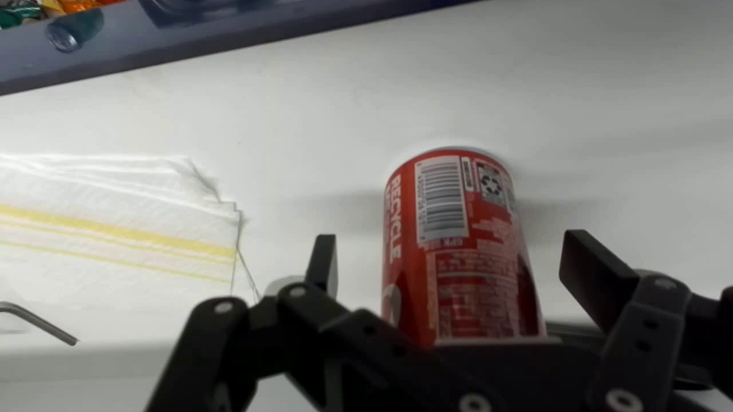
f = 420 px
Q: Where in the image do you see a red soda can, and how far from the camera (in inches)?
A: (x=457, y=240), 6 in
Q: How far is the bent metal rod at (x=43, y=323) away from the spot at pixel (x=4, y=115)? Roughly is fine. Use a full sentence.
A: The real-world distance between the bent metal rod at (x=43, y=323) and the spot at pixel (x=4, y=115) is approximately 9 in.
